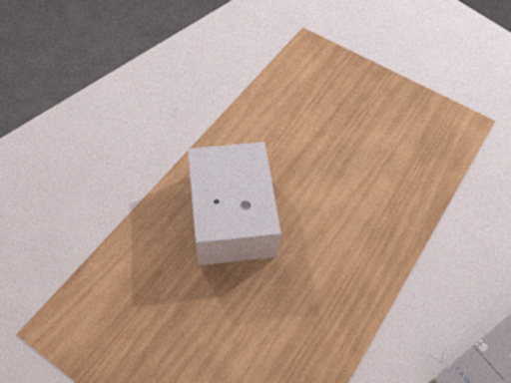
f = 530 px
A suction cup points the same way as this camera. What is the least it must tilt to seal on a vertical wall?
59 deg
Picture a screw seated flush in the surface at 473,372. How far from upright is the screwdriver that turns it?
0 deg
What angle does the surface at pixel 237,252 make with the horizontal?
90 deg
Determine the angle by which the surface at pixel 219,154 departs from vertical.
90 deg
